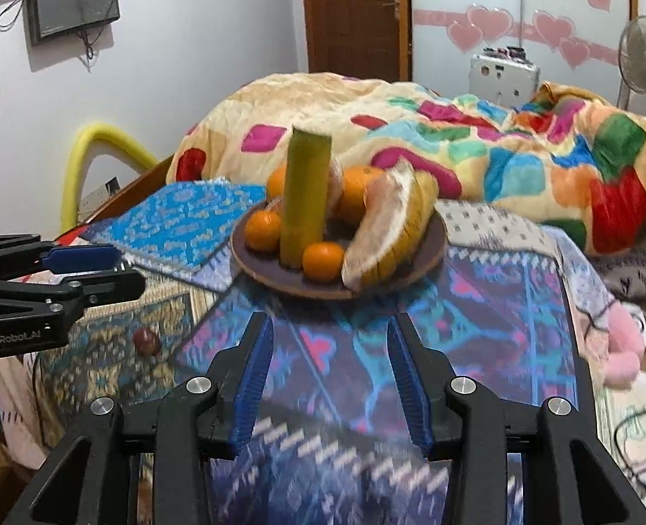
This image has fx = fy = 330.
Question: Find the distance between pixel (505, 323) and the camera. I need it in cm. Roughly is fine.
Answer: Approximately 22 centimeters.

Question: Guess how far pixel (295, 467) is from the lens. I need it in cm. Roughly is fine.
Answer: That's 15 centimeters.

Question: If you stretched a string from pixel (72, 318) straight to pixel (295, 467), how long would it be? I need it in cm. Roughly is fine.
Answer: About 13 centimeters.

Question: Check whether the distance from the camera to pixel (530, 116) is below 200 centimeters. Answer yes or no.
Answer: Yes

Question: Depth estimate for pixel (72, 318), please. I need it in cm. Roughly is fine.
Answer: That's 12 centimeters.

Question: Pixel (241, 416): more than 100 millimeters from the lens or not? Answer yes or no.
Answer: No

